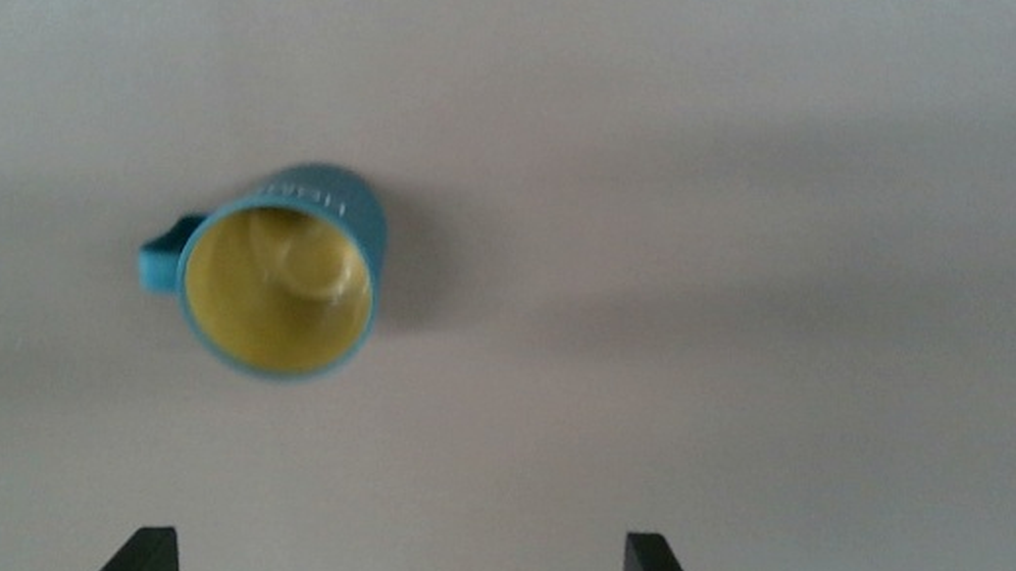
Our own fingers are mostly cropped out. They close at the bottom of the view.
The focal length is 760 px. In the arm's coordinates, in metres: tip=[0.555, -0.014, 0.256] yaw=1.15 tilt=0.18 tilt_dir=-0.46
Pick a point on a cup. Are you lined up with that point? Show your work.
Cup: pixel (271, 273)
Where the gripper would land: (435, 242)
Offset right in the image ≈ -0.089 m
Offset up in the image ≈ -0.015 m
Image right, in the arm's axes = (cos(yaw), sin(yaw)) = (cos(1.15), sin(1.15)) = (0.408, 0.913)
Image up, in the arm's axes = (-sin(yaw), cos(yaw)) = (-0.913, 0.408)
Move = offset right * image right + offset up * image up = -0.089 * (0.408, 0.913) + (-0.015) * (-0.913, 0.408) = (-0.023, -0.087) m
Target = tip + move = (0.555, -0.014) + (-0.023, -0.087) = (0.532, -0.101) m
Length of the move = sqrt((-0.023)^2 + (-0.087)^2) = 0.090 m
Lined up (within 0.02 m)? 0.090 >= 0.02, so no
